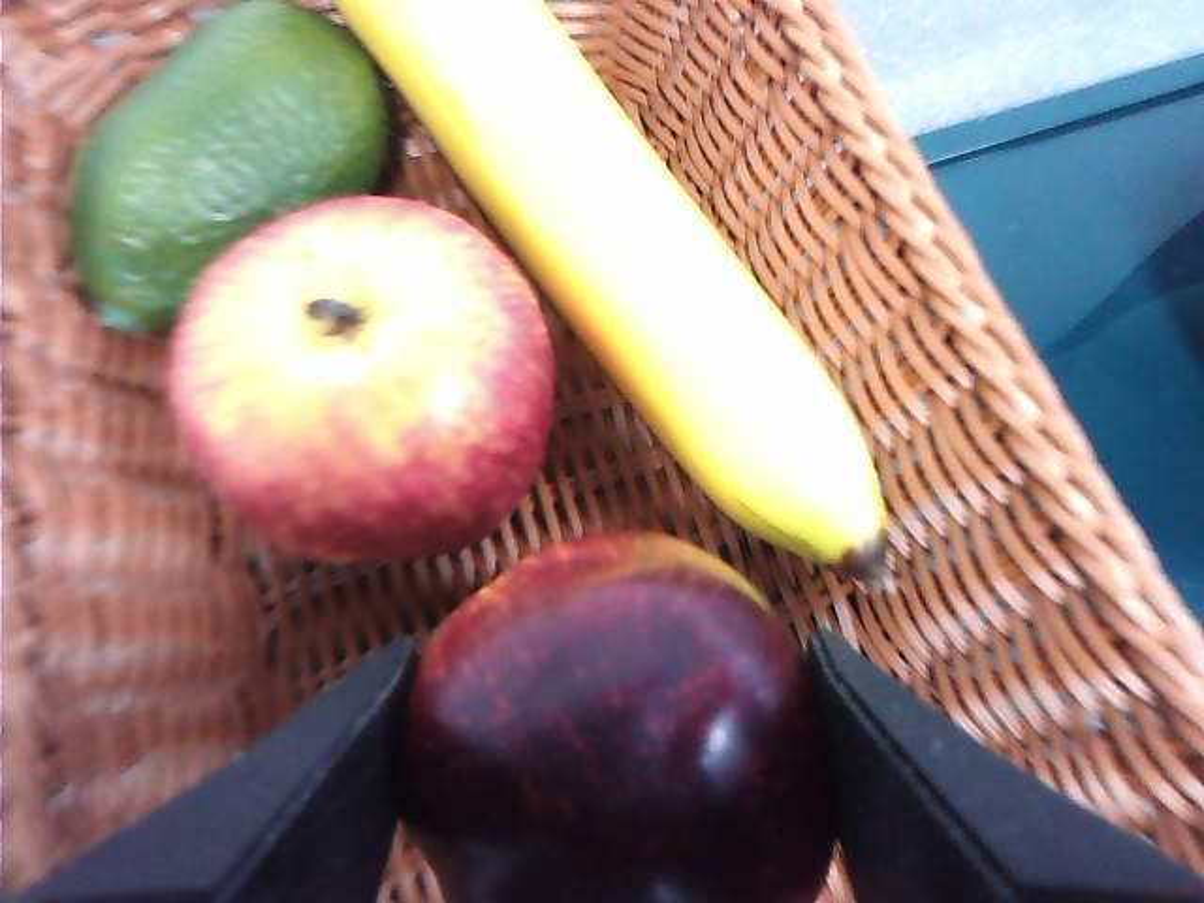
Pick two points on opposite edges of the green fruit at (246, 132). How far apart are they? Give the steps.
Real size ≈ 7.6 cm
Opposite edges: (70, 250), (365, 54)
Apparent size = √((365 − 70)² + (250 − 54)²) = 354 px
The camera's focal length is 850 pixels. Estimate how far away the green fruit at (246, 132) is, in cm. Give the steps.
Depth = focal length × real size / apparent size = 850 × 7.6 / 354 = 18.2 cm
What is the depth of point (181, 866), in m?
0.071
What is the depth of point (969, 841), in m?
0.074
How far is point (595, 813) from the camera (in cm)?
9.4
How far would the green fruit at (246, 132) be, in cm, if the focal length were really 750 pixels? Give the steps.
Depth = focal length × real size / apparent size = 750 × 7.6 / 354 = 16.1 cm
